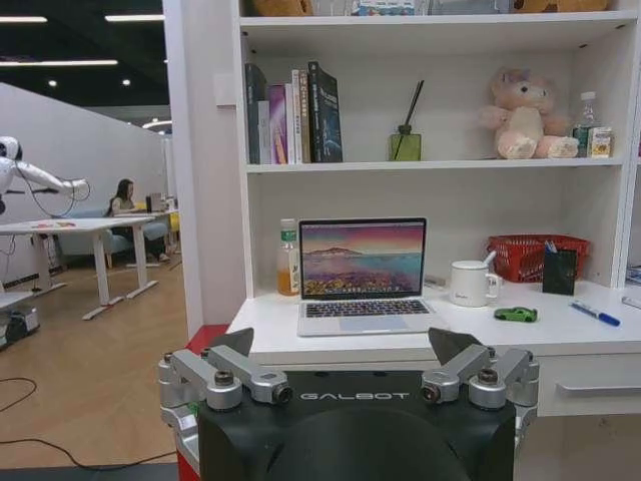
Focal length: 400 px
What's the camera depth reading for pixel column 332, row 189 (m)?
1.24
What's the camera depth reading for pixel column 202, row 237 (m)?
1.26
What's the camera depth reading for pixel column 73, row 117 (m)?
5.15
